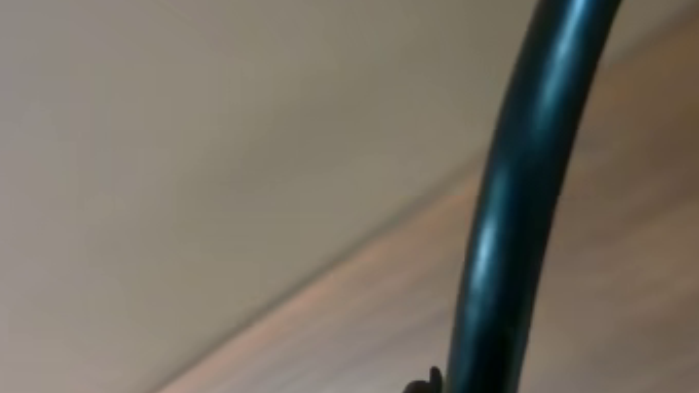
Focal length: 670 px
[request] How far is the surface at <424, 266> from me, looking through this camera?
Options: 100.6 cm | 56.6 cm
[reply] 56.6 cm
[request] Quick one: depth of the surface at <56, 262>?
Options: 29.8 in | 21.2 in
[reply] 21.2 in
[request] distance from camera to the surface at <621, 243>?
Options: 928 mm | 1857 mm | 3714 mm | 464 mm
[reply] 464 mm
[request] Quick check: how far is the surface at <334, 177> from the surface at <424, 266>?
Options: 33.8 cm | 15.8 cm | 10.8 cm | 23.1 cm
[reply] 10.8 cm
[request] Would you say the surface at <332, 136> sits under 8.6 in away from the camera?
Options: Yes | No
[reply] No
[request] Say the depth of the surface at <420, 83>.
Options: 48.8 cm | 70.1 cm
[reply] 48.8 cm
